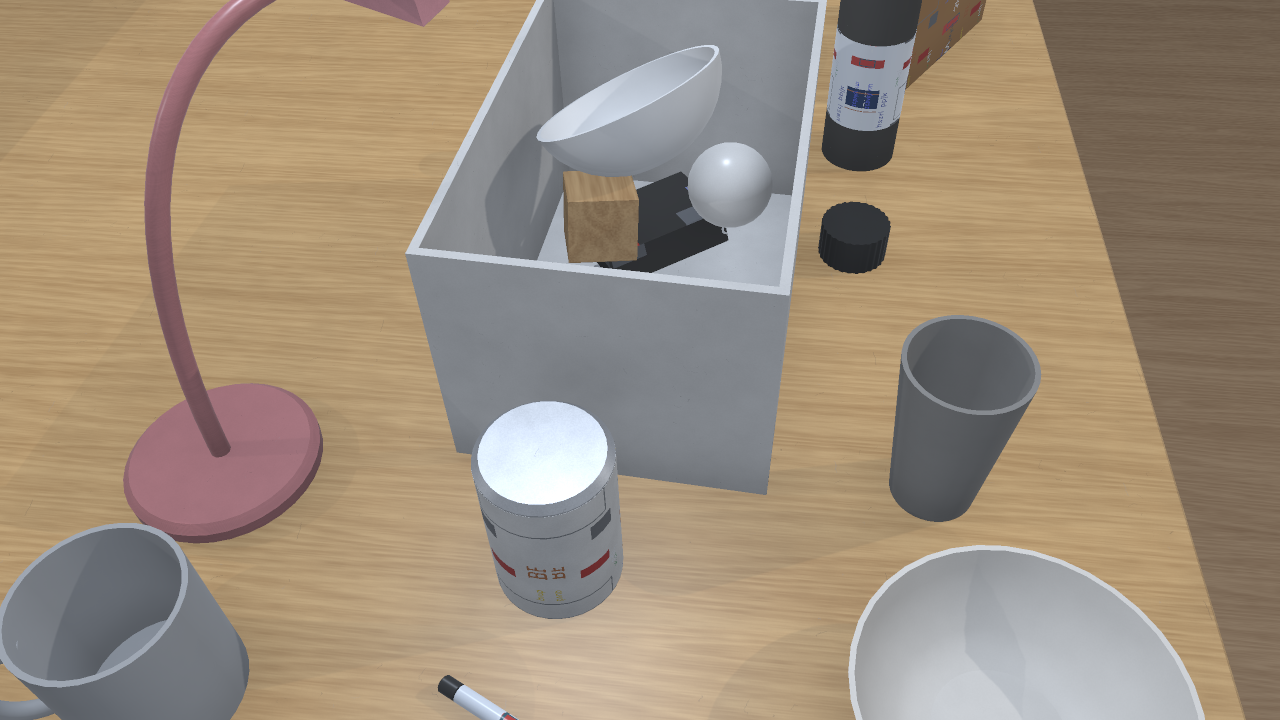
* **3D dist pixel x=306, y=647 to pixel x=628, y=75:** 0.428 m
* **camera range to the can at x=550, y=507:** 0.490 m
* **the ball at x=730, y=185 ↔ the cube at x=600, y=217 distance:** 0.086 m
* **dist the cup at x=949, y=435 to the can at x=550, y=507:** 0.215 m
